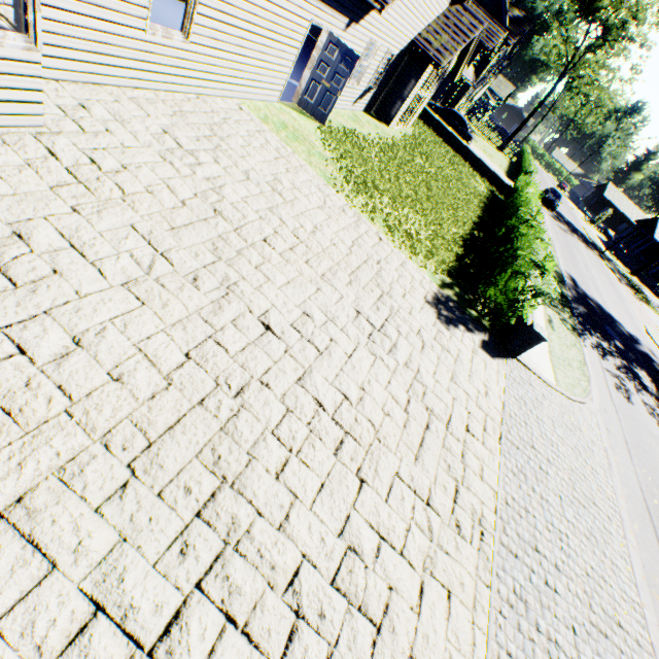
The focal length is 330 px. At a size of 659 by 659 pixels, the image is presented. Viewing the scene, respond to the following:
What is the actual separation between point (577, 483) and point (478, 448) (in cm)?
281

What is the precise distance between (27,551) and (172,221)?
13.7ft

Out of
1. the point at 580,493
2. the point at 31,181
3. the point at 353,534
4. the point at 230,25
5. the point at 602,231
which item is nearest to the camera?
the point at 353,534

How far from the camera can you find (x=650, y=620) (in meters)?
5.54

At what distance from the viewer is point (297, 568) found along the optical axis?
3.22 metres

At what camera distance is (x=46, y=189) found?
4.17m

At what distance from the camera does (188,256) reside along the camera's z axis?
15.7 feet

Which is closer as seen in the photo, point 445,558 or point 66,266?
point 66,266

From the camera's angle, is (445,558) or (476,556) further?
(476,556)

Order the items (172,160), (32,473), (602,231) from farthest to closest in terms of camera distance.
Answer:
1. (602,231)
2. (172,160)
3. (32,473)

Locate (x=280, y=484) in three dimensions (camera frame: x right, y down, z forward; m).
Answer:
(-0.54, 1.70, 3.61)

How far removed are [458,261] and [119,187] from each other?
30.9 feet

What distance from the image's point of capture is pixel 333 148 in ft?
34.6

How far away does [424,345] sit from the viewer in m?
6.80

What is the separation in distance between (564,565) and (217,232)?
766 cm

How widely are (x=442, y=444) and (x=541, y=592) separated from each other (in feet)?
7.46

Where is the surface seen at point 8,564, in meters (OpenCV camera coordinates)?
(-2.23, 1.64, 2.29)

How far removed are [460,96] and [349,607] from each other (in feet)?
132

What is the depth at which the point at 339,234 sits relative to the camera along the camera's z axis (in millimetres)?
7598

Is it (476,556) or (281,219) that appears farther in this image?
(281,219)

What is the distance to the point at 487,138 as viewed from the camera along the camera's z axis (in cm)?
4572

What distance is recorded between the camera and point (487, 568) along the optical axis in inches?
174

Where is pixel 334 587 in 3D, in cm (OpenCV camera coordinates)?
(5, 259, 330)
